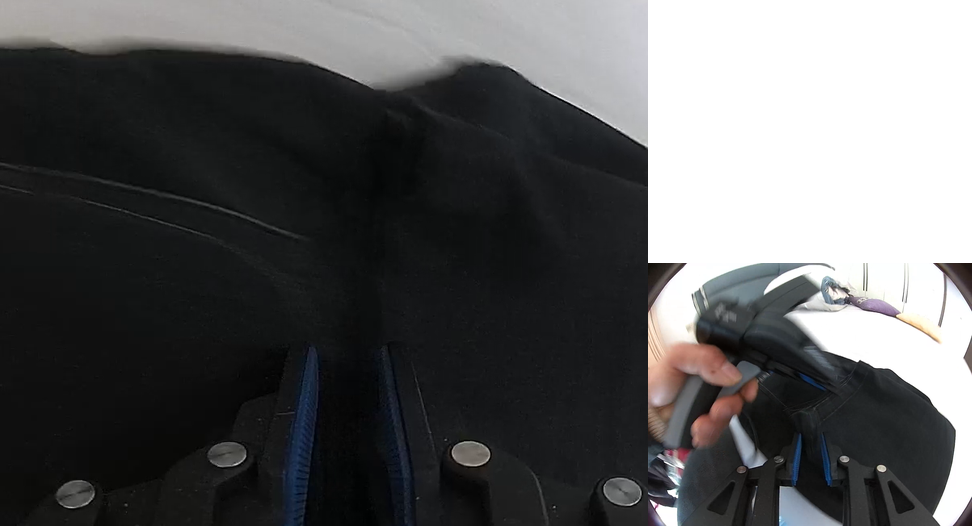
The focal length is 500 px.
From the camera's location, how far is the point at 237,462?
0.257ft

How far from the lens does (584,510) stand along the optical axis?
69 millimetres

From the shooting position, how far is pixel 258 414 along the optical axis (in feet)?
0.316

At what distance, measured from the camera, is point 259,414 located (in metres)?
0.096

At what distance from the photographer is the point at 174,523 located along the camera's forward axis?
0.206 feet

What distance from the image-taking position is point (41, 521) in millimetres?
61
